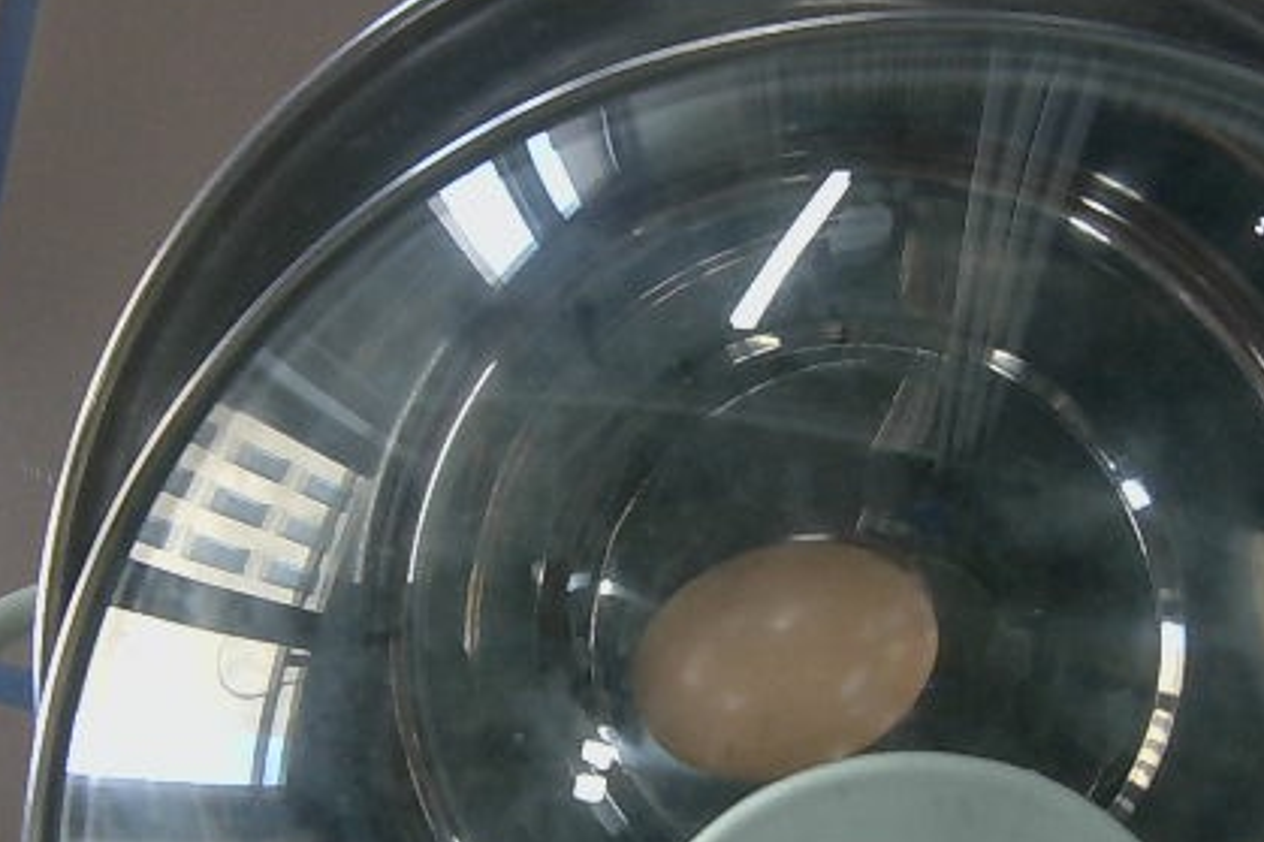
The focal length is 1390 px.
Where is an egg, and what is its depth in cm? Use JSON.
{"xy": [788, 653], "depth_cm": 24.6}
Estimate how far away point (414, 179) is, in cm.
18.4
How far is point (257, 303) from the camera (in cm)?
18.4
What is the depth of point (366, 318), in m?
0.20
